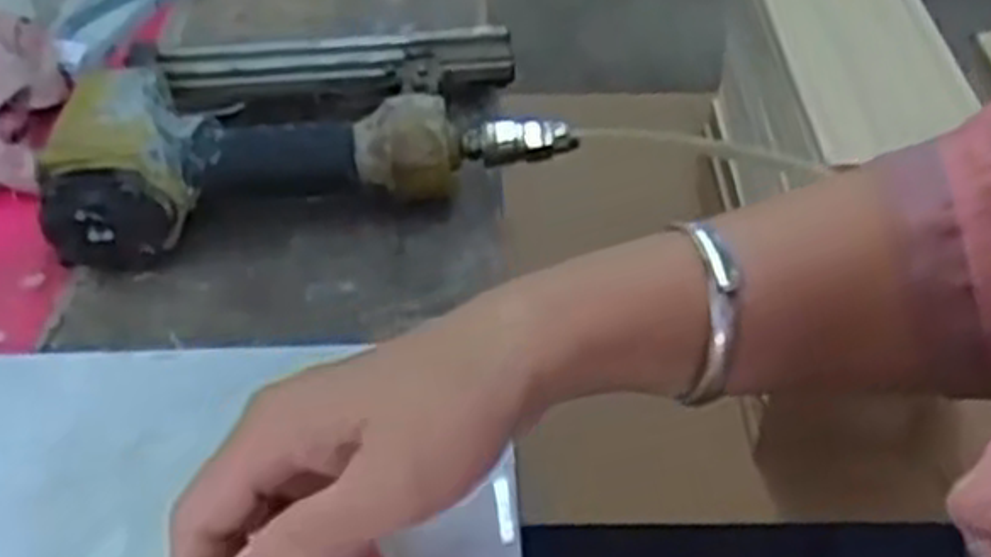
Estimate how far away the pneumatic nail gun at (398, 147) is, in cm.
60.9
